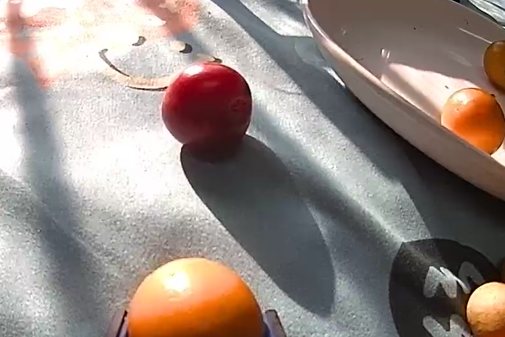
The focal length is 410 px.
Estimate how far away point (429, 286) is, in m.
0.135
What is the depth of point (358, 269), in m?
0.143
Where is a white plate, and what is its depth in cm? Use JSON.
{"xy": [400, 44], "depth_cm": 25.2}
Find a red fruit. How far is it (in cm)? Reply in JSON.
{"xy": [206, 106], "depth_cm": 16.2}
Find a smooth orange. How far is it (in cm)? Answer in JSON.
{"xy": [195, 320], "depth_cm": 9.8}
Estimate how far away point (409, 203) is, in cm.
16.0
